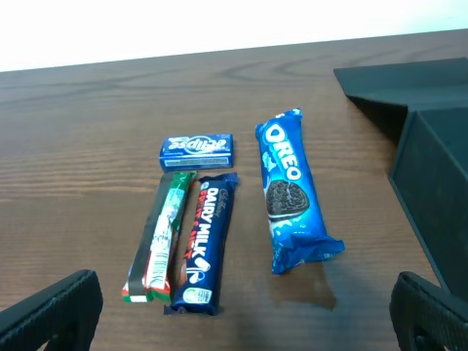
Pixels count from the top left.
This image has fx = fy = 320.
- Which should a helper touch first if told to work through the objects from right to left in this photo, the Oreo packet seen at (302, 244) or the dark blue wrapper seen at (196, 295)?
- The Oreo packet.
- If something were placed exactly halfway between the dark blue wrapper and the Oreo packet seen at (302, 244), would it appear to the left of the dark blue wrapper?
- No.
